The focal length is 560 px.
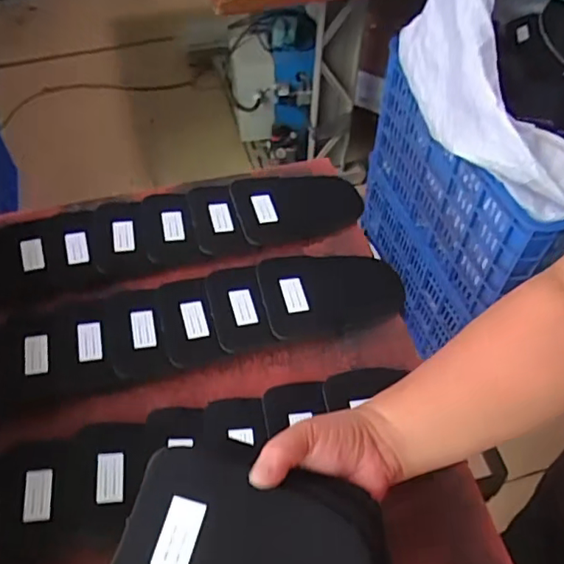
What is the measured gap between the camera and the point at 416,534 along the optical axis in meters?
0.441

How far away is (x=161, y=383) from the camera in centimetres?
50.9

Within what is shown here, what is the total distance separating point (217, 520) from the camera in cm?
31.6

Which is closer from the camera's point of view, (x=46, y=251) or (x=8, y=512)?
(x=8, y=512)

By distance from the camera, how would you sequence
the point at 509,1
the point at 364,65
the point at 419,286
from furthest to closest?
the point at 364,65 > the point at 419,286 > the point at 509,1

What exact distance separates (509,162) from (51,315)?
2.303 ft

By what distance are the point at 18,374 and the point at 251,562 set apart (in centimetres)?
31.1

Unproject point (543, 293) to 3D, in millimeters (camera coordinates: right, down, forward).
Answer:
(189, 9, 415)

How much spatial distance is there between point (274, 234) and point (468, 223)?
63.0 centimetres

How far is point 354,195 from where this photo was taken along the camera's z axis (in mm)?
641

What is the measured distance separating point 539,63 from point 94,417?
112.0 cm

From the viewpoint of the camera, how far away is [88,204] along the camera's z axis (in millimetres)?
631

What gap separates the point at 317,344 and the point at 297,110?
1253 mm

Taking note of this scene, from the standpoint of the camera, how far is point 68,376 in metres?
0.507

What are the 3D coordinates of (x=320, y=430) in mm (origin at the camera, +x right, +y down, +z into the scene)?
(24, 94, 349)

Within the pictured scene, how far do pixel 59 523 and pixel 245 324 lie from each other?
23.7 cm

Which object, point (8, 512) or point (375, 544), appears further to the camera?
point (8, 512)

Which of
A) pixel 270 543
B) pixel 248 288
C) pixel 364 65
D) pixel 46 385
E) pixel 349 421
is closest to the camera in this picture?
pixel 270 543

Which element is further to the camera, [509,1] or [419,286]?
[419,286]

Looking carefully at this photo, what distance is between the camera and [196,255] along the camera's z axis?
1.963ft

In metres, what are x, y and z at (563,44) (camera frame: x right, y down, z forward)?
(0.546, -0.454, 1.182)

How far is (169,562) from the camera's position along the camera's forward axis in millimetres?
303

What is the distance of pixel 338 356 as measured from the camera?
1.754 ft
